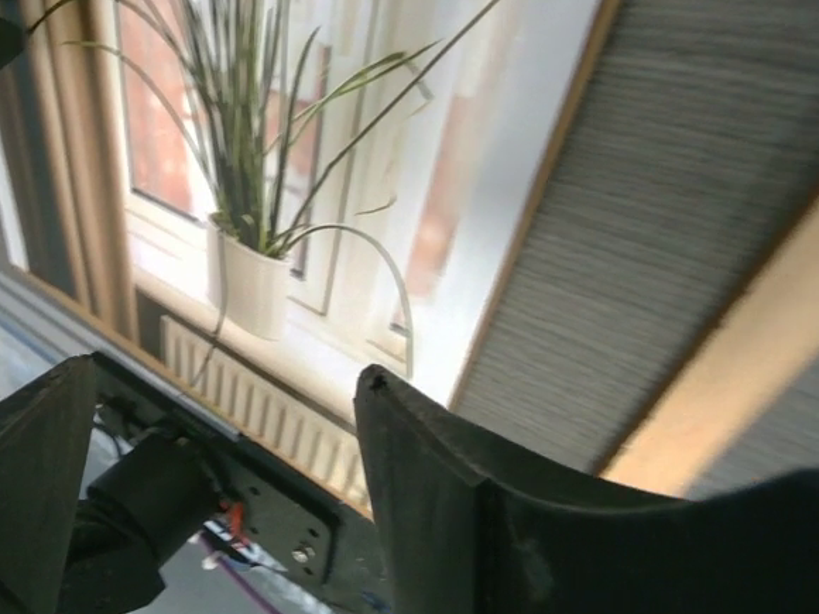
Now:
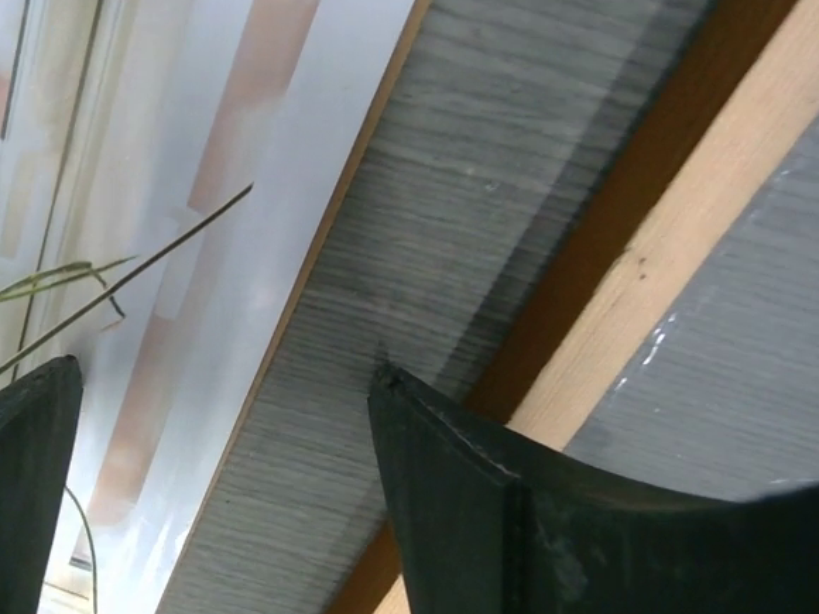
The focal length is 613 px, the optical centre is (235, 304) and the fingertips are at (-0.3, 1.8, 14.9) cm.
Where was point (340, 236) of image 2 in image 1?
out of view
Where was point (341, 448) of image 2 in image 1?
[650, 235]
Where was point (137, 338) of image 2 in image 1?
[441, 118]
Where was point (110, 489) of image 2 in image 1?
[421, 261]
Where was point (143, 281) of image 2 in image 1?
[445, 63]
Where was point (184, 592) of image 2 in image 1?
[487, 374]
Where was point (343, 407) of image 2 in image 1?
[655, 188]
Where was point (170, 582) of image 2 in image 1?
[472, 361]
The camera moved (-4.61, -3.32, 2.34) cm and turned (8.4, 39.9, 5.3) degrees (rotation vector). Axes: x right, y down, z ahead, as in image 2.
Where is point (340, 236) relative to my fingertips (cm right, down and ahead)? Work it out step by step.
Same point in image 1: out of view, so can't triangulate
Estimated depth ~ 13.5 cm
Right of the camera = (x - centre x) * depth / focal length = (340 - 235) * 13.5 / 613 = 2.3 cm
Down from the camera = (y - centre y) * depth / focal length = (236 - 304) * 13.5 / 613 = -1.5 cm
Offset = (right, down, depth) - fingertips = (2.3, -1.5, 13.5) - (-0.3, 1.8, 14.9) = (2.6, -3.3, -1.4) cm
Is that point where the fingertips would close? no
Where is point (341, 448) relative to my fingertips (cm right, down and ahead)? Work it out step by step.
Same point in image 1: (650, 235)
Lens distortion: small
Without the rotation = (650, 235) rotated by (-8.4, -39.9, -5.3) degrees = (169, 319)
Shift in x = 169 - 341 = -172 px
Pixels from centre = 169 - 235 = -66 px
Depth = (focal length * move right - pixels from centre * move ahead) / shift = (613 * (-4.61) - (-66) * 2.34) / (-172) = (-2825.93 - (-154.44)) / (-172) = -2671.49 / (-172) = 15.5 cm
Right of the camera = (x - centre x) * depth / focal length = (341 - 235) * 15.5 / 613 = 2.7 cm
Down from the camera = (y - centre y) * depth / focal length = (448 - 304) * 15.5 / 613 = 3.6 cm
Offset = (right, down, depth) - fingertips = (2.7, 3.6, 15.5) - (-0.3, 1.8, 14.9) = (3.0, 1.8, 0.6) cm
Is that point where the fingertips would close? maybe
